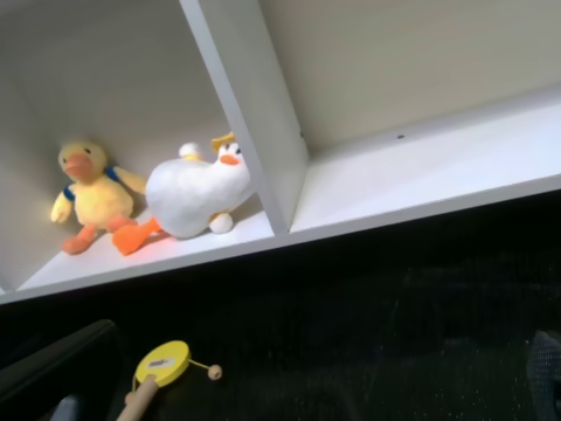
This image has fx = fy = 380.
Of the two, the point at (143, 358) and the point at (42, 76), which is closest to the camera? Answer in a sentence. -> Pretty sure it's the point at (143, 358).
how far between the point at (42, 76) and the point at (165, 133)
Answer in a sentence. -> My estimate is 0.15 m.
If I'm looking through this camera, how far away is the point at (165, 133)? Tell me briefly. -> Somewhere near 0.48 m.
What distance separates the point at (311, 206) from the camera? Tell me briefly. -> Roughly 0.35 m from the viewpoint.
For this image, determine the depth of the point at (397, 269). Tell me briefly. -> Maybe 0.37 m.
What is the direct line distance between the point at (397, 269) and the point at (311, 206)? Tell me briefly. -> Straight line: 0.11 m.
